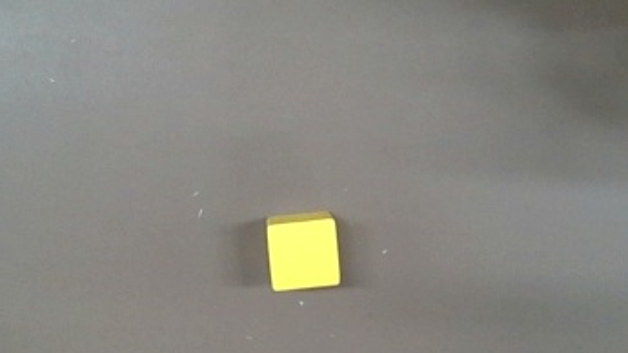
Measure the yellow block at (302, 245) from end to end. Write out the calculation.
True size ~ 5.3 cm
Endpoints: (300, 215), (306, 288)
Size in pixels = sqrt((306 - 300)**2 + (288 - 215)**2) = 73 px
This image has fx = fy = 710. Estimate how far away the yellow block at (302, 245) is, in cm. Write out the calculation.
Distance from the camera = focal length * true size / size in pixels = 710 * 5.3 / 73 = 51.5 cm
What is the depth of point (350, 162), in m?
0.549
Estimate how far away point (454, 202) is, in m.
0.552
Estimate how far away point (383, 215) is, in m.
0.555
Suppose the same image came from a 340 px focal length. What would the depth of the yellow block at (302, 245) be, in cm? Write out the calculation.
Distance from the camera = focal length * true size / size in pixels = 340 * 5.3 / 73 = 24.7 cm
